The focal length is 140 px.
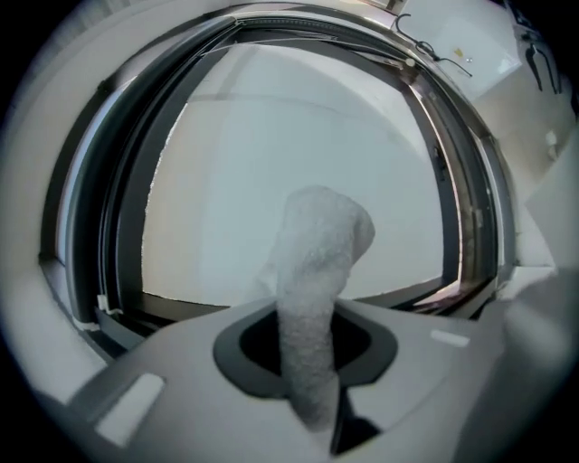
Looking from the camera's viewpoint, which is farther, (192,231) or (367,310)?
(192,231)

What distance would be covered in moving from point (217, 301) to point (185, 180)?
205mm

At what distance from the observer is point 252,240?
0.655 feet

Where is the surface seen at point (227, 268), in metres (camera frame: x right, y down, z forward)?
(-0.097, 0.059, 0.190)

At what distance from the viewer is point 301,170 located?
0.22 meters

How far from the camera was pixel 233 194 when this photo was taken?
0.20 m

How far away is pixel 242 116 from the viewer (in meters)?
0.21

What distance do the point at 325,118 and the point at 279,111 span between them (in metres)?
0.10

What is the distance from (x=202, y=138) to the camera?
0.20 m

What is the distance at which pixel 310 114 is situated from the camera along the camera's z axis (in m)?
0.23

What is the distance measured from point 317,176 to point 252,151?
120 mm

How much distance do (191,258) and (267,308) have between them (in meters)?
0.17

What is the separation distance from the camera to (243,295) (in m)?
0.19

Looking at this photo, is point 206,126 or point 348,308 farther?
point 206,126

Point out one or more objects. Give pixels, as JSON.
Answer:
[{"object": "cloth", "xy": [317, 262]}]

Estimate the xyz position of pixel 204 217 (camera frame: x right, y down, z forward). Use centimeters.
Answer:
(-13.5, -1.8, 18.8)

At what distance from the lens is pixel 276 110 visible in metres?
0.23
